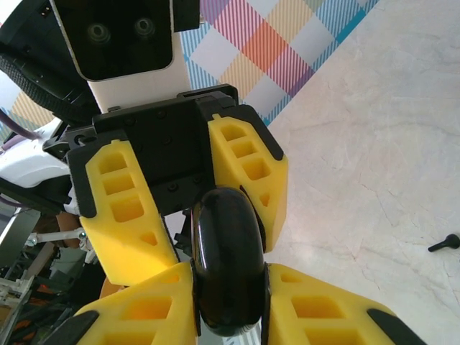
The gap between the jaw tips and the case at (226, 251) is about 2.2cm.
